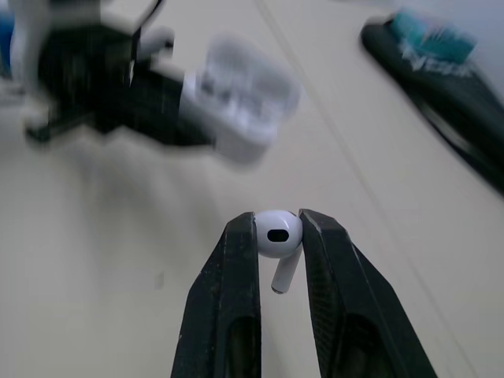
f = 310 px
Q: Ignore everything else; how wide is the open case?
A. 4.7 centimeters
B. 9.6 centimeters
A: A.
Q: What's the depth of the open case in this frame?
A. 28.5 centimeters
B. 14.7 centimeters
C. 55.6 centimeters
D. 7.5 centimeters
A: B.
